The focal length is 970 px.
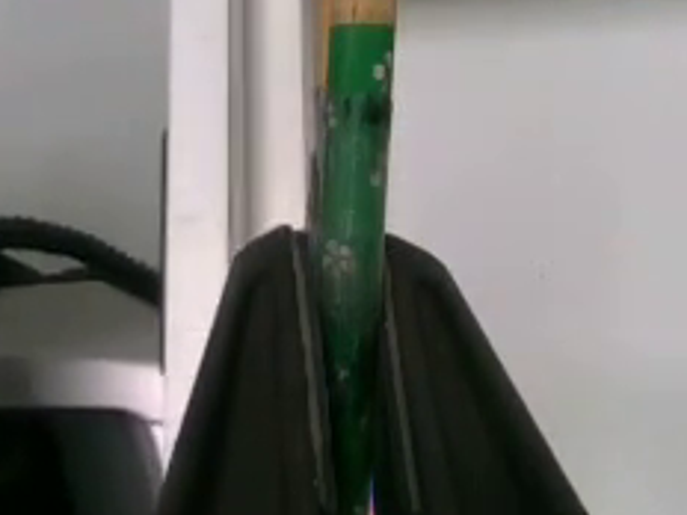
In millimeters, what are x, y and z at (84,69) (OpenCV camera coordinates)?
(-247, -178, 903)

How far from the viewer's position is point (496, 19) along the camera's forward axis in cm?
45.9

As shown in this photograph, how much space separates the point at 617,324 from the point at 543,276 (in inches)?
1.42

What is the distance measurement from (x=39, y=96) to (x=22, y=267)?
12.31 inches

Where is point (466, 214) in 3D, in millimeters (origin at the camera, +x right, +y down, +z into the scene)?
(52, -18, 430)

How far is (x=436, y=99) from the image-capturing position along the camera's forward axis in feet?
1.470

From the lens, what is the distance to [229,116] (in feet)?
0.891

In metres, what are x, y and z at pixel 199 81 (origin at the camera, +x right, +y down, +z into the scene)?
(-0.041, -0.050, 0.272)

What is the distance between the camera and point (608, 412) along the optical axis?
406 mm

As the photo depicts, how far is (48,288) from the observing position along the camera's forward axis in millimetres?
630

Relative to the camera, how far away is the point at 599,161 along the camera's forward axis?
438 millimetres

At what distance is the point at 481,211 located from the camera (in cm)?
43.1

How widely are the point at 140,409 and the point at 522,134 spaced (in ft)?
0.936

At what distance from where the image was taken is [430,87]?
17.72 inches

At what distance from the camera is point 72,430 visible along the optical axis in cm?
58.9
